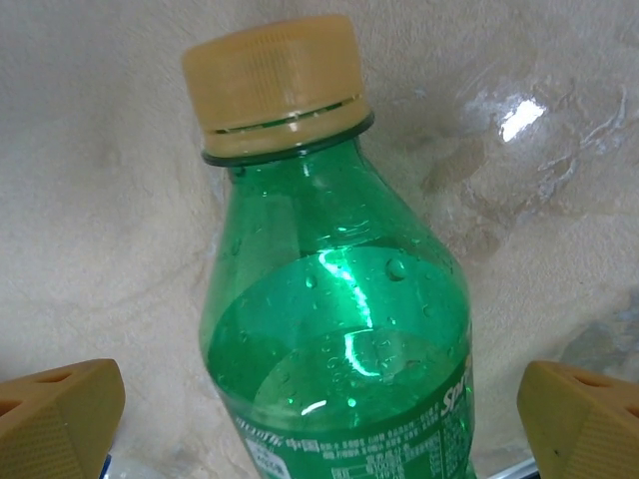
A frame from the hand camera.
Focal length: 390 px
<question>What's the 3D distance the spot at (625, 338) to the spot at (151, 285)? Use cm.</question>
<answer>Roughly 16 centimetres.</answer>
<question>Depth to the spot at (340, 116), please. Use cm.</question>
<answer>Roughly 8 centimetres.</answer>
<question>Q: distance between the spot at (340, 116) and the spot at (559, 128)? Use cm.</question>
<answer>Roughly 6 centimetres.</answer>
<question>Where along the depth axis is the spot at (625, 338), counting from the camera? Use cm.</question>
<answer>Roughly 13 centimetres.</answer>
